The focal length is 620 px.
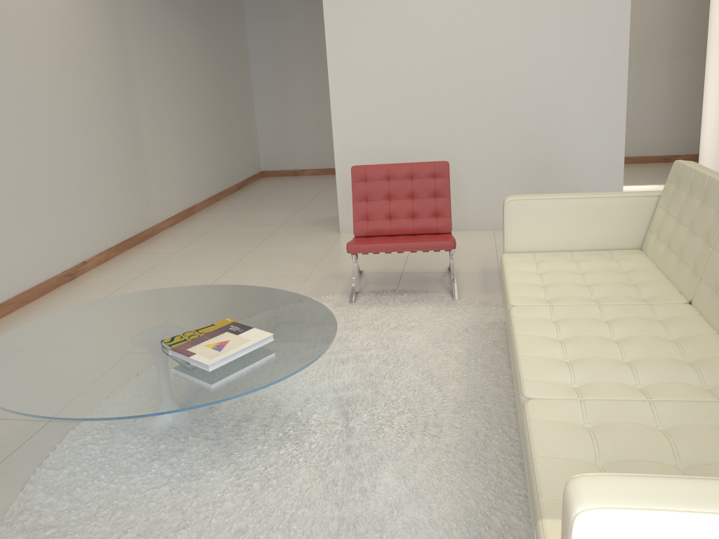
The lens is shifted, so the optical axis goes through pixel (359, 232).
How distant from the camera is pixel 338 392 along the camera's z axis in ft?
9.57

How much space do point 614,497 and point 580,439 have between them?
71 cm

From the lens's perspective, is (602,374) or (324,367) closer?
(602,374)

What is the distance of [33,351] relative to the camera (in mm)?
2626

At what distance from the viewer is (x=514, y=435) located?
2489 mm

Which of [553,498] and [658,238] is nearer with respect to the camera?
[553,498]

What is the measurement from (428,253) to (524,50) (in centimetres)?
187

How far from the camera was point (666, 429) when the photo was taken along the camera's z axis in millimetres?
1751

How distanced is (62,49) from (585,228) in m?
4.14

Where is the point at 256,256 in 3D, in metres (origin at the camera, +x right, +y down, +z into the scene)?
(-0.87, 0.20, 5.26)

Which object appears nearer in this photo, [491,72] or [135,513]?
[135,513]

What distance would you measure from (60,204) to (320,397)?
3.08m

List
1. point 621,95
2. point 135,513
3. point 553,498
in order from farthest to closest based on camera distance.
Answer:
point 621,95, point 135,513, point 553,498

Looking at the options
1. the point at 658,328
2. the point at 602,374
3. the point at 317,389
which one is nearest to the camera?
the point at 602,374

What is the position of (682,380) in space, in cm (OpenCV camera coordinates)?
(103, 47, 198)

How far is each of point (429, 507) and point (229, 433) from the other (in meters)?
0.95

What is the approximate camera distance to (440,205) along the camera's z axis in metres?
4.34

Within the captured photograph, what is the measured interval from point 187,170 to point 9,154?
8.99 ft

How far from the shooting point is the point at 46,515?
7.22 ft

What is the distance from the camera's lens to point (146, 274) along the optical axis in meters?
4.97

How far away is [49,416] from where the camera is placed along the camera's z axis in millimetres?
2088

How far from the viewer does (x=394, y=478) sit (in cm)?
228

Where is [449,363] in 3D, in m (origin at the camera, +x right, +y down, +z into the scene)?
(0.45, 0.66, 3.13)
